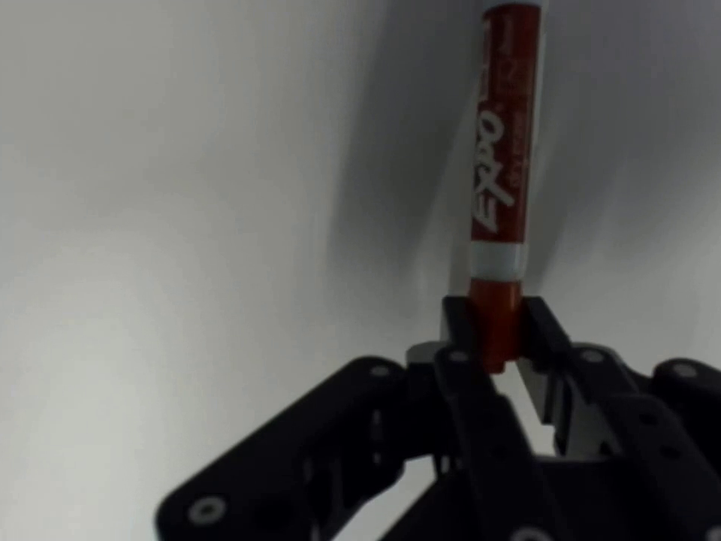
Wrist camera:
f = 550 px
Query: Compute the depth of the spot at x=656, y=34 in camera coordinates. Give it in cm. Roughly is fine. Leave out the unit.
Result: 18
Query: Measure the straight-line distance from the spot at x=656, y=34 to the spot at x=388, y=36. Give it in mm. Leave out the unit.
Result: 89
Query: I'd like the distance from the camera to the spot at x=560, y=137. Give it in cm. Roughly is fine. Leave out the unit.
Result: 18
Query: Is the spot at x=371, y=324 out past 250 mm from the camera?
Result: no
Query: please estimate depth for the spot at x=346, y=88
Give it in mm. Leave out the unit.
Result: 166
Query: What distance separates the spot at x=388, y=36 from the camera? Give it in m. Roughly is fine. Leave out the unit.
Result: 0.16
